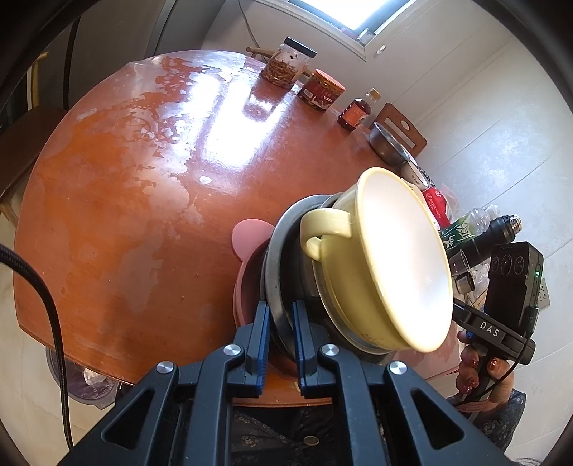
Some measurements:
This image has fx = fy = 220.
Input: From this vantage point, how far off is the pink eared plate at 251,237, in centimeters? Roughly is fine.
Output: ~18 cm.
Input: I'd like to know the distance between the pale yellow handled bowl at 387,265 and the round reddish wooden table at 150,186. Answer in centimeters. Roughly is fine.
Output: ~20 cm.
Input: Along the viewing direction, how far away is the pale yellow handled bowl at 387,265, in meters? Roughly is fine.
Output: ~0.09 m.
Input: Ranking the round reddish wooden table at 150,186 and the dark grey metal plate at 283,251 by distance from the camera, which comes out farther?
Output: The round reddish wooden table.
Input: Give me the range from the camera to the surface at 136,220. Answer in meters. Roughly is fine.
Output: ~0.15 m.
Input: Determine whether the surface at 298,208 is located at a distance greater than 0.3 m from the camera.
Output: No.
